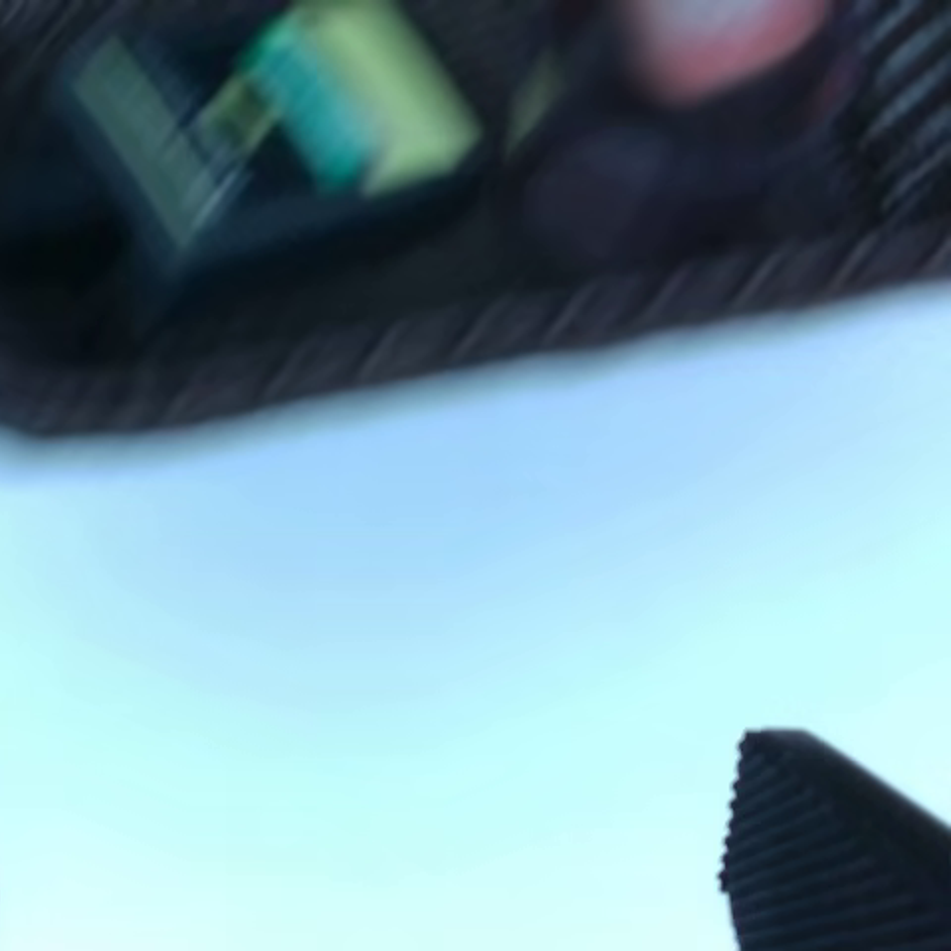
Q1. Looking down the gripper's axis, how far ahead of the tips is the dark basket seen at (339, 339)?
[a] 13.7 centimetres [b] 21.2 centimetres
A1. b

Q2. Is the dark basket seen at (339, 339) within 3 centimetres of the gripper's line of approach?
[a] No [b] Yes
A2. b

